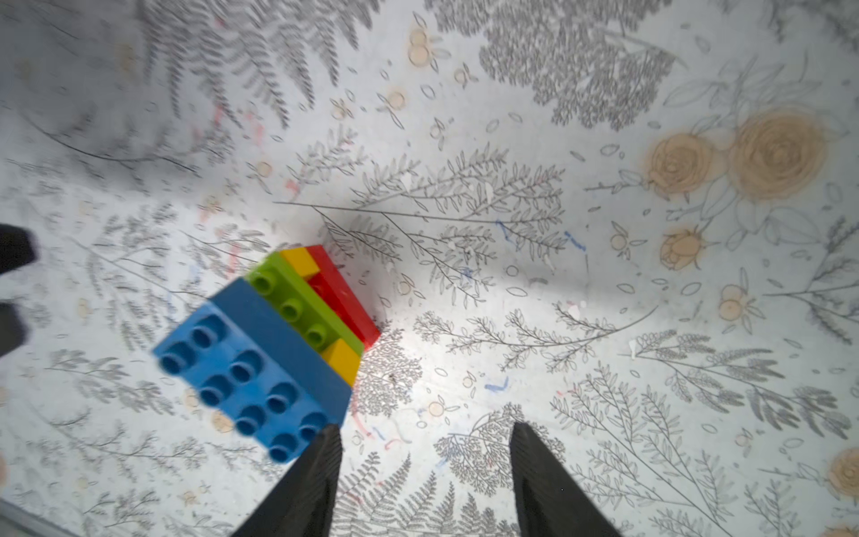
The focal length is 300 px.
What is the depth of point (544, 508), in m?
0.071
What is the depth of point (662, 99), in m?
0.146
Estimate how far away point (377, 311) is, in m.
0.182
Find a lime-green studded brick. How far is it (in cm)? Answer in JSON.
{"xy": [275, 280], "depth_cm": 13.4}
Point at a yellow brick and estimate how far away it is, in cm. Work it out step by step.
Position in the image: (338, 355)
Opposite edges: (329, 345), (356, 372)
Span in the image = √((356 - 329)² + (372 - 345)²) = 38 px
Actual span ≈ 1.7 cm
Distance = focal length · actual span / span in the image = 300 · 1.7 / 38 = 13.4 cm
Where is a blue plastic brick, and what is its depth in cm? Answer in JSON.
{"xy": [237, 351], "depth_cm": 10.2}
